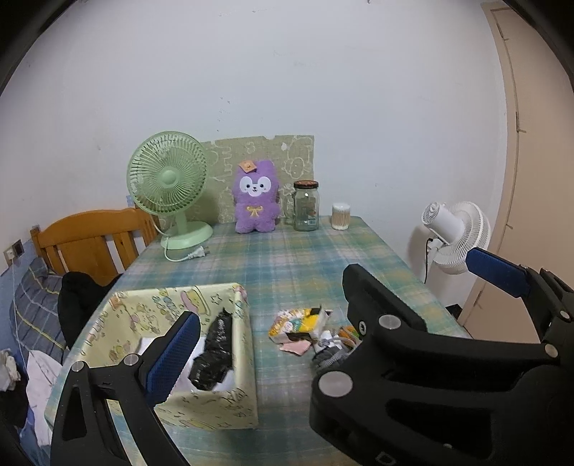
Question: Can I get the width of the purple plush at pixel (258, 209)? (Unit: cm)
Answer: It's about 12.6cm across.

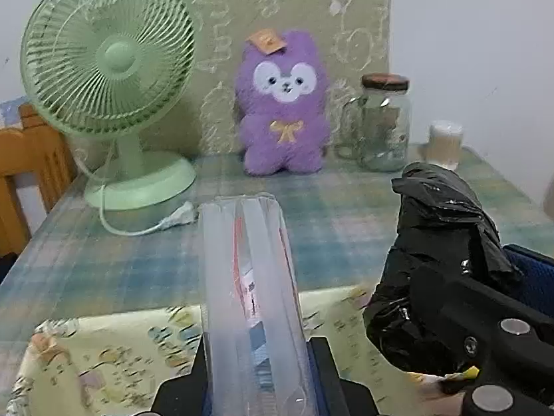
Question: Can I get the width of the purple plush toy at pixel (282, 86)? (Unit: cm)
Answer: It's about 12.6cm across.

